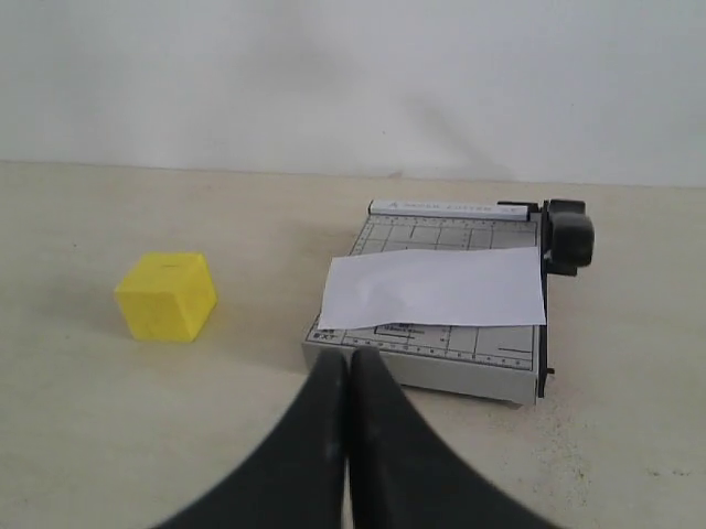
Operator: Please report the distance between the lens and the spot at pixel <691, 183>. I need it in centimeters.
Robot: Its depth is about 62.4 cm.
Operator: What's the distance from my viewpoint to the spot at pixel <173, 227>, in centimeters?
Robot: Looks like 70.6 cm.
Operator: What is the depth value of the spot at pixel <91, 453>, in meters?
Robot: It's 0.415 m away.
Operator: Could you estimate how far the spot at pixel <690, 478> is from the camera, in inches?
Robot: Its depth is about 13.3 in.
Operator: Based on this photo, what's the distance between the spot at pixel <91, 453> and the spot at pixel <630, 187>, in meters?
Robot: I get 0.614 m.
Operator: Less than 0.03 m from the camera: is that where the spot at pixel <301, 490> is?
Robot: No
